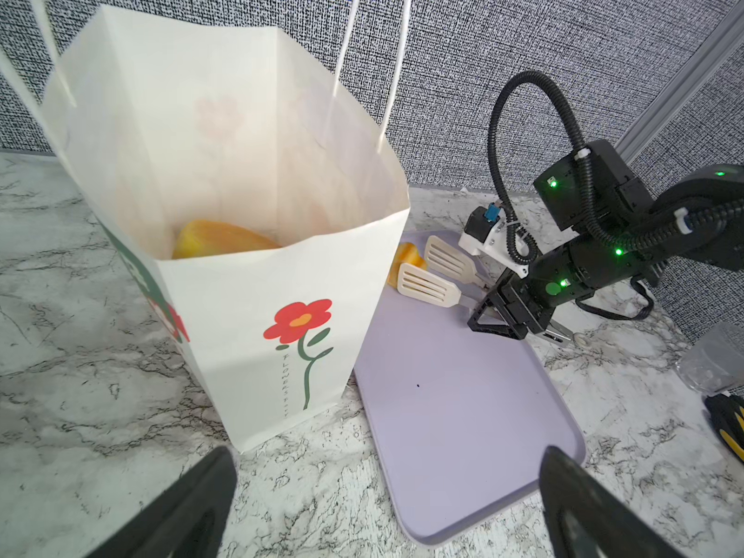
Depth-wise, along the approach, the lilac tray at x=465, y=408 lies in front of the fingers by 21.6 centimetres.
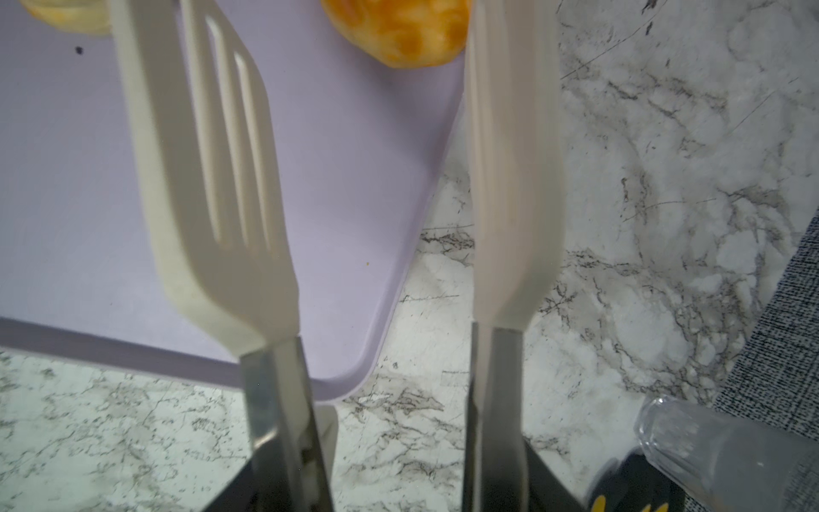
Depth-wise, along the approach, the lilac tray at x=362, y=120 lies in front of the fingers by 12.7 centimetres.
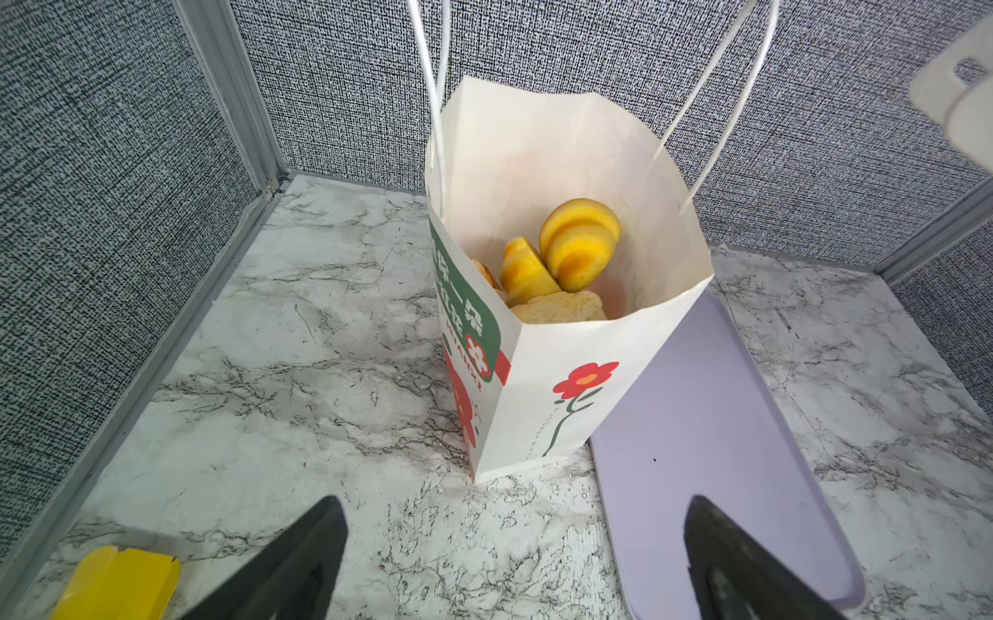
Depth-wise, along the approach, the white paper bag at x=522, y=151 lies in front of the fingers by 25.9 centimetres.
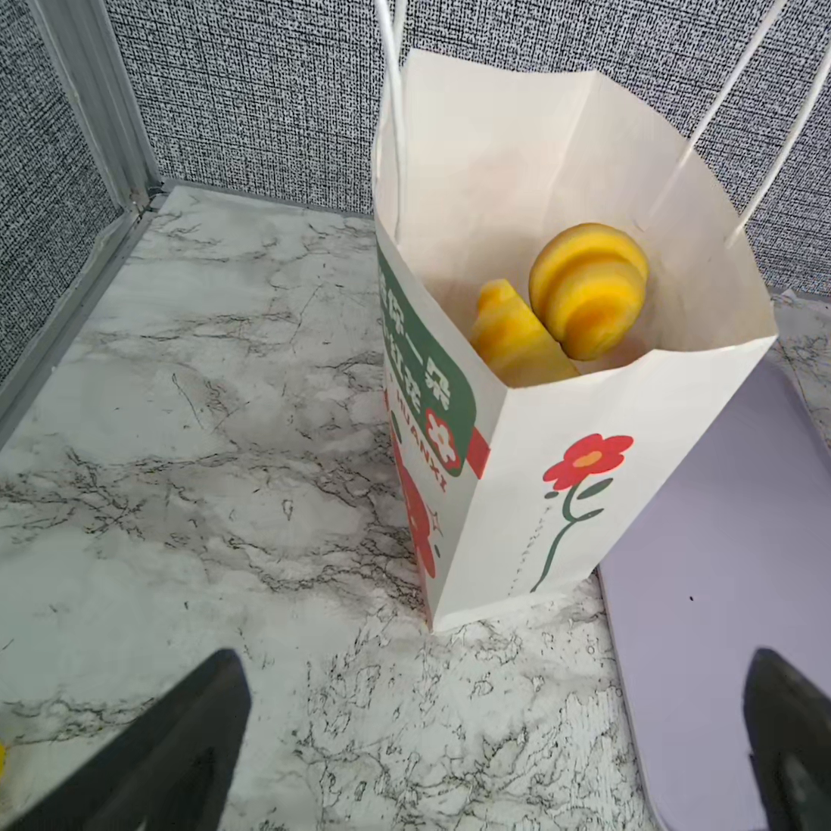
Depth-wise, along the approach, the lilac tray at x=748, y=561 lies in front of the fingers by 25.2 centimetres.
